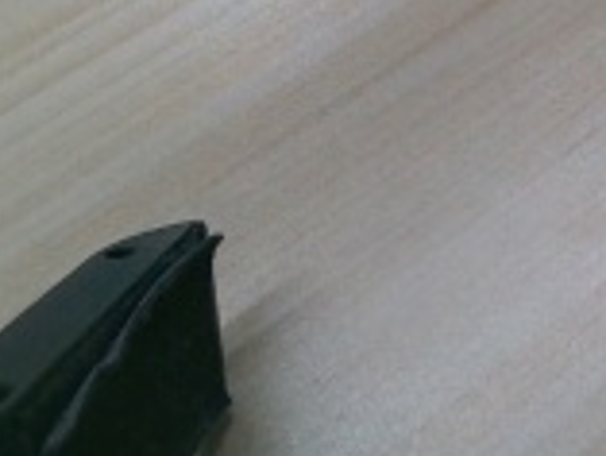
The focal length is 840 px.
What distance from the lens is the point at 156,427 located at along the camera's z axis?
0.078 meters

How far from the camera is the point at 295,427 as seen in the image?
0.341ft

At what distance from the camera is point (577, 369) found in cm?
10.0

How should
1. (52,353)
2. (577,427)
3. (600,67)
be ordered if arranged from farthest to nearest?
(600,67), (577,427), (52,353)

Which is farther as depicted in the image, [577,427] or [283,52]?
[283,52]

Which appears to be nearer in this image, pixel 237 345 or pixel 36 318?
pixel 36 318

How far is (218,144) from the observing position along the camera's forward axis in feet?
0.410

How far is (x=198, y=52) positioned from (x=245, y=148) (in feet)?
0.065

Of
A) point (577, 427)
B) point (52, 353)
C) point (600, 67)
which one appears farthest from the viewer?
point (600, 67)

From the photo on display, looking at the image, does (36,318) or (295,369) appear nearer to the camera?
(36,318)

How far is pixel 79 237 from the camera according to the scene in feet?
0.399

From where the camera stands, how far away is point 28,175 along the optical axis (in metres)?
0.128

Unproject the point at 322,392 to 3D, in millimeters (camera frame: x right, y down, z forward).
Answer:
(3, 20, 105)

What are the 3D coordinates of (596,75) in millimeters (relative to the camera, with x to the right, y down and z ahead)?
(44, -23, 119)

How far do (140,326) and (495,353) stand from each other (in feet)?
0.155

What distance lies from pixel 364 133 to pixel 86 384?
0.212 feet

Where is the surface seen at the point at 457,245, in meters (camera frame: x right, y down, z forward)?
(0.021, 0.002, 0.111)

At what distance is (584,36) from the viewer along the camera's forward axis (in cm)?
12.3

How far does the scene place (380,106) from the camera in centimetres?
12.3

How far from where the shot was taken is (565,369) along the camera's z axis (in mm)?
100

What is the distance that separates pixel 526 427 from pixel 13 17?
0.102 m

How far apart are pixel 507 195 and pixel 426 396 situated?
30mm
